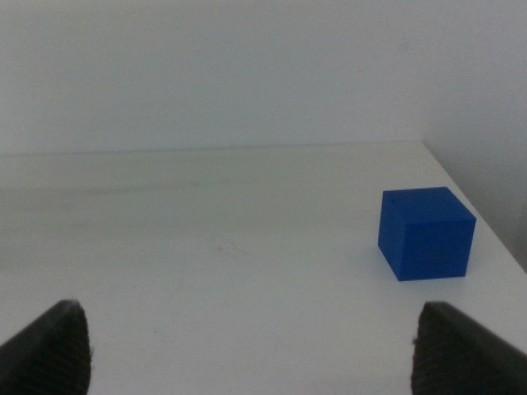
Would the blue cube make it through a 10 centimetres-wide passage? yes
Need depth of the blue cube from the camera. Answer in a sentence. The camera's distance to the blue cube comes out to 37.6 centimetres.
